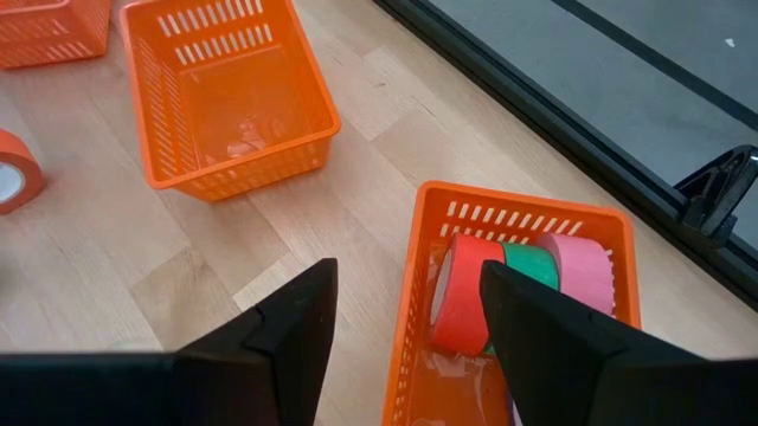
finger alignment to the orange basket at pixel (238,118):
Left 11.7 cm and up 1.9 cm.
L/R of the orange tape roll at pixel (21,182) w.r.t. gripper:
Left.
gripper advance to level with the orange basket at pixel (238,118):
20.5 cm.
